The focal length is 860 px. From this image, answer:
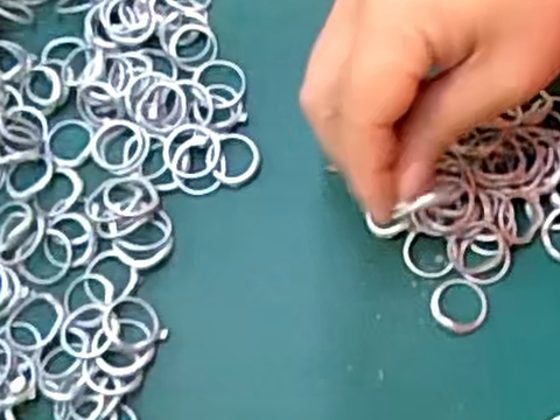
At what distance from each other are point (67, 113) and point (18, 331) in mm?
92

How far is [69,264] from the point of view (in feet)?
1.12

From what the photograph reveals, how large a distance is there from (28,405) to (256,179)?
4.67 inches

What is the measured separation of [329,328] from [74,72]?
0.500 ft

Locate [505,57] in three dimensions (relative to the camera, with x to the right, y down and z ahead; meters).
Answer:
(0.068, -0.046, 0.253)

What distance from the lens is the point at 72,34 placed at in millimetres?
379

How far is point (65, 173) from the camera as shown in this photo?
1.155ft

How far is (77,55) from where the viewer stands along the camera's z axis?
0.37 m

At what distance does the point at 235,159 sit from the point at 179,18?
0.219 feet

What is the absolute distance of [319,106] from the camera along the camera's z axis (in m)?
0.28

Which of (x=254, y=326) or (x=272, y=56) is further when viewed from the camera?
(x=272, y=56)

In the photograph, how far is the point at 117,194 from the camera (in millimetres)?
346

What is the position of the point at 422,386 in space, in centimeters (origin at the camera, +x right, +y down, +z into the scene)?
(5.2, 6.5, 31.1)

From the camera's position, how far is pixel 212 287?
0.33 metres

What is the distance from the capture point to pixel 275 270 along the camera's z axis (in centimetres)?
33.3

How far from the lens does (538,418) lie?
303mm

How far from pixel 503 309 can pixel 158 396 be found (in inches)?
5.20

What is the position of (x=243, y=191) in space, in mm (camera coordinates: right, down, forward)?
(-14, -7, 343)

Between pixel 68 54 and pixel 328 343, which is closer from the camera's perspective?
pixel 328 343

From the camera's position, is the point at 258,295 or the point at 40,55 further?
the point at 40,55

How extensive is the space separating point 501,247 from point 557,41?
91 millimetres
